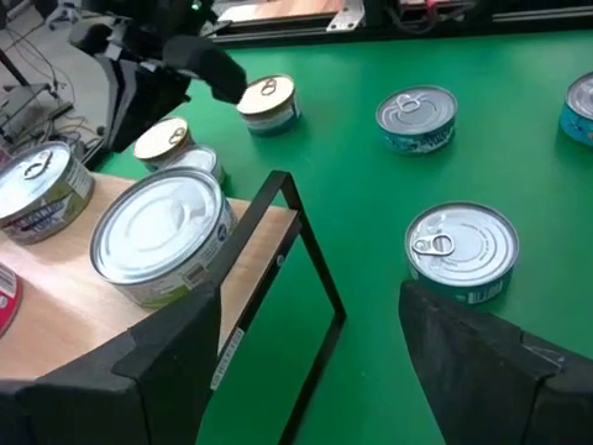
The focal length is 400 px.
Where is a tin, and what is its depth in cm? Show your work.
Location: (461, 247)
Edge pixels: (411, 223), (511, 272)
Apparent size = √((511 − 411)² + (272 − 223)²) = 111 px
Actual size ≈ 8.6 cm
Depth = focal length × actual size / apparent size = 400 × 8.6 / 111 = 31.0 cm
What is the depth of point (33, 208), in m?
0.290
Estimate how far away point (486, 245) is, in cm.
31.6
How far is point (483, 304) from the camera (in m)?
0.319
